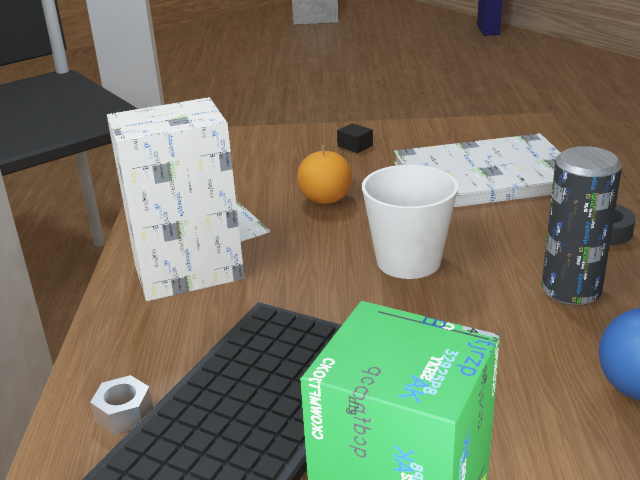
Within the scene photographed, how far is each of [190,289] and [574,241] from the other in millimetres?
350

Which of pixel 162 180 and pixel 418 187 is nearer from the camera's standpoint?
pixel 162 180

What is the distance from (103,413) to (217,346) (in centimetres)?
11.1

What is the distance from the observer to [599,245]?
27.26 inches

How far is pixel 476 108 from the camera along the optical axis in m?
2.78

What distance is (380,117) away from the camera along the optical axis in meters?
2.75

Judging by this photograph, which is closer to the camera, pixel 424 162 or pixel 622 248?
pixel 622 248

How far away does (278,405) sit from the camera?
1.991 ft

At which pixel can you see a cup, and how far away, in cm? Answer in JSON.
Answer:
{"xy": [409, 229], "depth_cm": 73.7}

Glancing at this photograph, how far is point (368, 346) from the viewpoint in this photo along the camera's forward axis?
14.94 inches

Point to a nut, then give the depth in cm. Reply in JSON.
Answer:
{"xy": [119, 396], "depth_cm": 63.6}

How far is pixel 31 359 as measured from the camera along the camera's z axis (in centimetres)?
124.9

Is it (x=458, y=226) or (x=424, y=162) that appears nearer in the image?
(x=458, y=226)

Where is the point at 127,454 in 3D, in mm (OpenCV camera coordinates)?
(-134, 150, 571)

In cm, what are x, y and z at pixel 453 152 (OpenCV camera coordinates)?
(16.0, -10.5, 97.7)

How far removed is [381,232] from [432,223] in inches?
1.91

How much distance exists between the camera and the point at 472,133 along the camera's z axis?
106.1cm

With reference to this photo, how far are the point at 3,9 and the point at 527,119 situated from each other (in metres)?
1.20

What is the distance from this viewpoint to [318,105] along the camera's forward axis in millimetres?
2869
